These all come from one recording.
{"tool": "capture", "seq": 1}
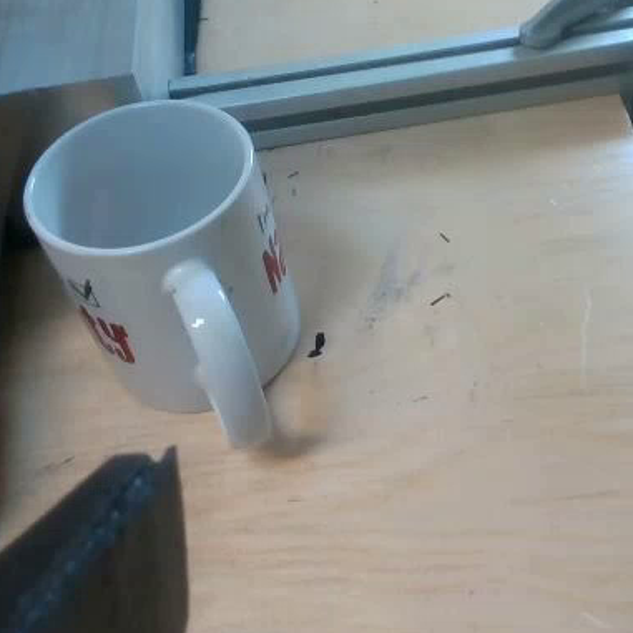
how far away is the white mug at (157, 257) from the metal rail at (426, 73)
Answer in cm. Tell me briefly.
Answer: About 20.0 cm.
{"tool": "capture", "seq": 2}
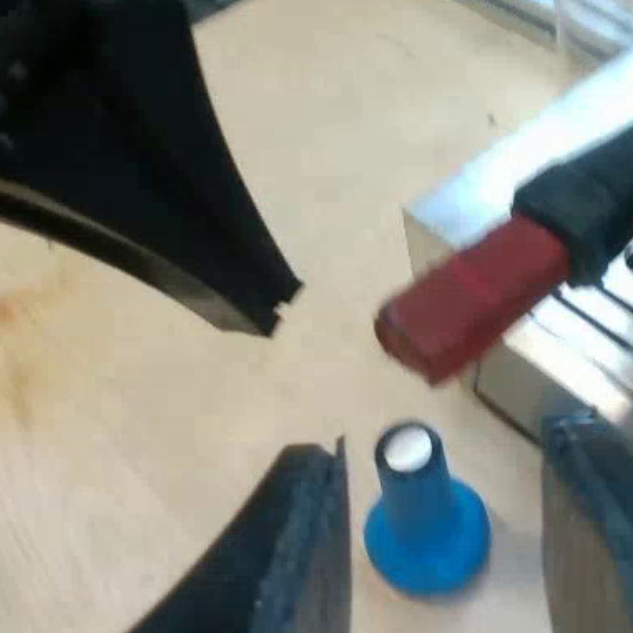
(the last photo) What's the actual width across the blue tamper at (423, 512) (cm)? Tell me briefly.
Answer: Best guess: 4.6 cm.
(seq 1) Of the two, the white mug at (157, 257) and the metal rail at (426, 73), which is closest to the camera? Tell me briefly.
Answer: the white mug
